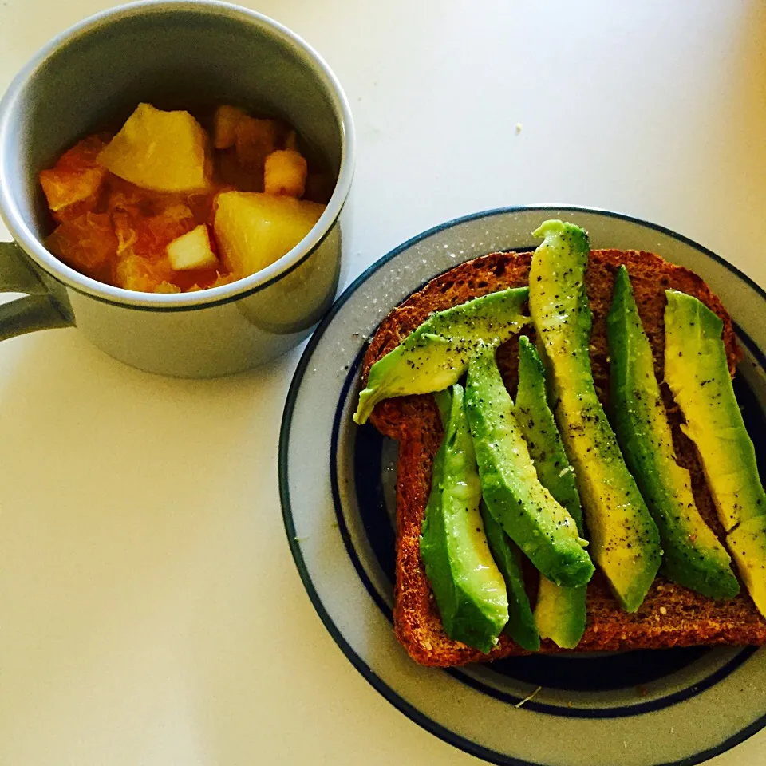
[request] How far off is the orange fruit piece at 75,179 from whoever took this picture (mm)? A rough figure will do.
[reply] 322
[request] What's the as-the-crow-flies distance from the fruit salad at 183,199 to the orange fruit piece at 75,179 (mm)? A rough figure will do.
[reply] 27
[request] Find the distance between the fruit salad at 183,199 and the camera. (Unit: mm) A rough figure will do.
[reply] 327
